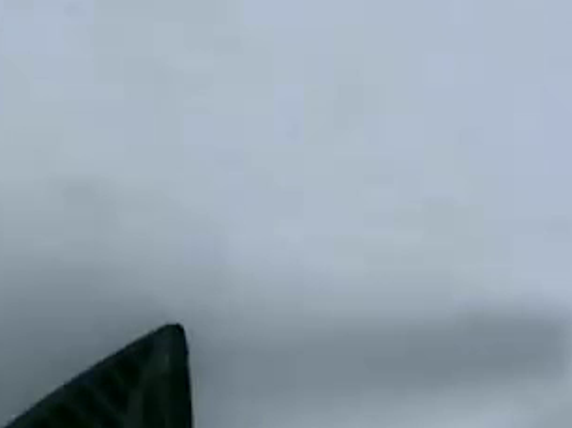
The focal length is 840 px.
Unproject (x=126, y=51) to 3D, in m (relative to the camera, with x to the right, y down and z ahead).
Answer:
(-0.022, -0.023, 0.117)

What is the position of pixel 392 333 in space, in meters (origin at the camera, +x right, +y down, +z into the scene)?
(0.017, 0.019, 0.135)

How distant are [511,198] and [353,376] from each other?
0.04 metres

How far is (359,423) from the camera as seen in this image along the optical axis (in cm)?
13.8

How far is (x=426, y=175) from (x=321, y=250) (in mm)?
19

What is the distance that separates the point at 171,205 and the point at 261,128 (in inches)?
0.68

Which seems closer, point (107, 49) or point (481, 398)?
point (107, 49)

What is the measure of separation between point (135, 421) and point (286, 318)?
31 mm

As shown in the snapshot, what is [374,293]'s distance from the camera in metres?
0.13

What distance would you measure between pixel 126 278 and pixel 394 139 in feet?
0.15

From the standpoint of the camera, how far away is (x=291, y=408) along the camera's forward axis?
135mm

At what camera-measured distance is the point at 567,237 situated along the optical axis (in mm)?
134

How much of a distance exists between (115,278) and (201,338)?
0.056ft

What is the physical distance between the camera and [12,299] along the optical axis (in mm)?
123

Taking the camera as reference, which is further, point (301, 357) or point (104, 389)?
point (301, 357)

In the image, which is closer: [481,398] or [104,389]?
[104,389]

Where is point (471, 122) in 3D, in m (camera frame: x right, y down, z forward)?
(0.028, -0.013, 0.128)

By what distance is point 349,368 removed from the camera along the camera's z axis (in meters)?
0.14

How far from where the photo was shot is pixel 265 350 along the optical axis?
13.2 cm

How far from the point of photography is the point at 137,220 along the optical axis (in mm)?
123

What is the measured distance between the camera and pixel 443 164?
12.9cm
